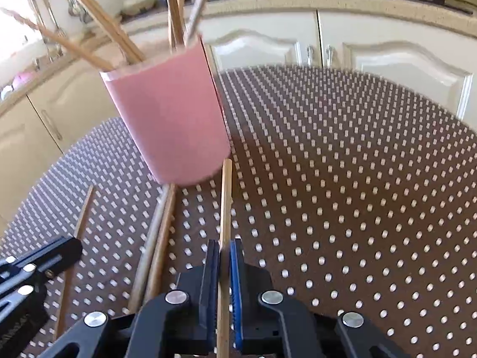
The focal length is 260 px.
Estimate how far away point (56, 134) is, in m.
0.831
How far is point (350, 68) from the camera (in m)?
0.500
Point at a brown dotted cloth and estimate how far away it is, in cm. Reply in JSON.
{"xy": [370, 204], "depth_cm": 16.6}
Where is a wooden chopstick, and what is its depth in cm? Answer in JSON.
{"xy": [104, 65], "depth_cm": 17.5}
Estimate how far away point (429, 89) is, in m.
0.400
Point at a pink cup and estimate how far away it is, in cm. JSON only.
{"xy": [167, 103], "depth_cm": 17.4}
